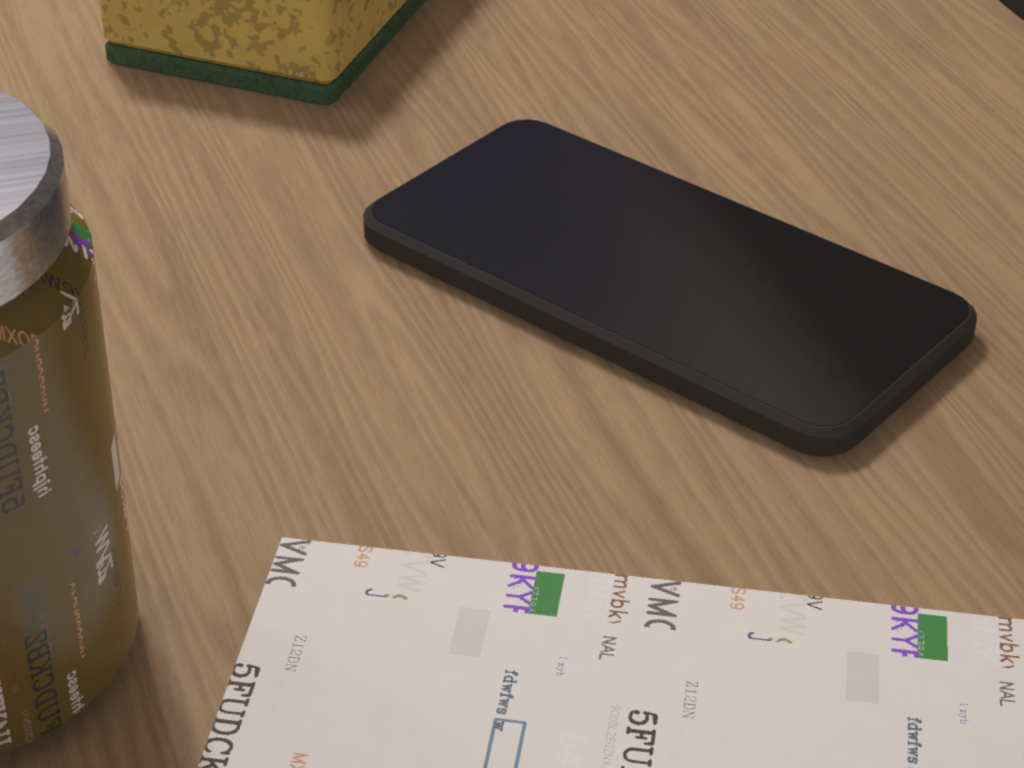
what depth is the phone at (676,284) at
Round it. 49 cm
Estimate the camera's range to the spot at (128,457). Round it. 45 cm
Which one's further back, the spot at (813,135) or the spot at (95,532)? the spot at (813,135)
